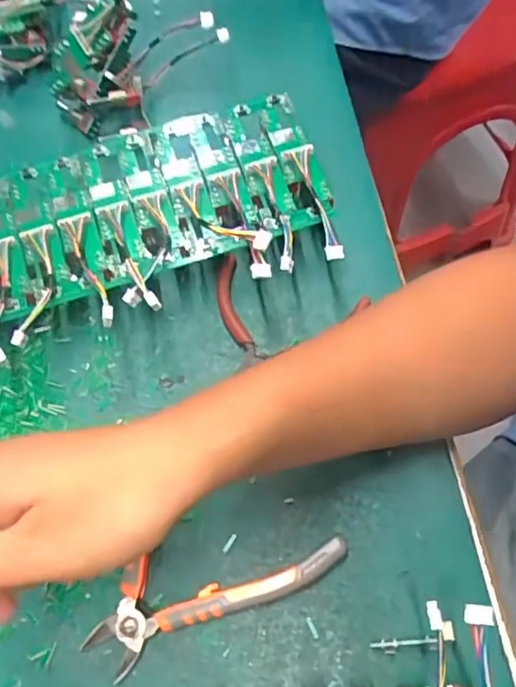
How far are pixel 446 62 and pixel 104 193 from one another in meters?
0.57

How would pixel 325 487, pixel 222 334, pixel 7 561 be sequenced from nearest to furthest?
1. pixel 7 561
2. pixel 325 487
3. pixel 222 334

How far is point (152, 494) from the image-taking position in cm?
23.3

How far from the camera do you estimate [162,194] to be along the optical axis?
0.39 meters

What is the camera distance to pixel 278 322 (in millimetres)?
402

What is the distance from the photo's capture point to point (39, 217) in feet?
1.29

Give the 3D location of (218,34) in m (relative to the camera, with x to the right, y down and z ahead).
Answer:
(-0.030, -0.235, 0.460)

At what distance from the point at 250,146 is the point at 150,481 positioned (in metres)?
0.26

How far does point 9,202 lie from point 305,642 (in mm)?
338

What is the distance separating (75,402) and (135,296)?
0.09 meters

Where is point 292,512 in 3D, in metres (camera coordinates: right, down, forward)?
(0.021, 0.104, 0.352)

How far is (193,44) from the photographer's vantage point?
0.47 m

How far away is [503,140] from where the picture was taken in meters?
1.16

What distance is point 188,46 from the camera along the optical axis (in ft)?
1.53

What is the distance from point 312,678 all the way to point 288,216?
0.908ft

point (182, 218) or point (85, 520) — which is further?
point (182, 218)

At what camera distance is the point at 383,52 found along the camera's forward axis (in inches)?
27.94

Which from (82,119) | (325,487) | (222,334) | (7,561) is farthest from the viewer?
(82,119)

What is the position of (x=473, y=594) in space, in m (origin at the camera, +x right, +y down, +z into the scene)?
(0.122, 0.143, 0.326)

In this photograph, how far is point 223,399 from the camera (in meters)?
0.27

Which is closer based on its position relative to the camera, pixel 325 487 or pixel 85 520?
pixel 85 520

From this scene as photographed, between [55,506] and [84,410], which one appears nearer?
[55,506]

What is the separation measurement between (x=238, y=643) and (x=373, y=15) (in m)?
0.66
